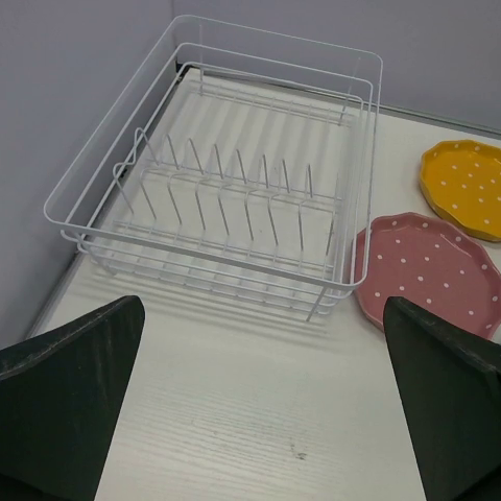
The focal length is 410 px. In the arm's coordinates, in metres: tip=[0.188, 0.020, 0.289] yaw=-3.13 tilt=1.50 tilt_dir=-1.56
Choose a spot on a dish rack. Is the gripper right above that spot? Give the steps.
Dish rack: pixel (237, 195)
Going straight down, the gripper lands at: (240, 449)
Offset right in the image ≈ -0.024 m
Offset up in the image ≈ 0.317 m
Image right, in the arm's axes = (cos(yaw), sin(yaw)) = (cos(-3.13), sin(-3.13)) = (-1.000, -0.012)
Image up, in the arm's axes = (-sin(yaw), cos(yaw)) = (0.012, -1.000)
Move = offset right * image right + offset up * image up = -0.024 * (-1.000, -0.012) + 0.317 * (0.012, -1.000) = (0.028, -0.317) m
Target = tip + move = (0.188, 0.020) + (0.028, -0.317) = (0.216, -0.297) m
Length of the move = sqrt(0.028^2 + (-0.317)^2) = 0.318 m
Lined up (within 0.02 m)? 0.318 >= 0.02, so no
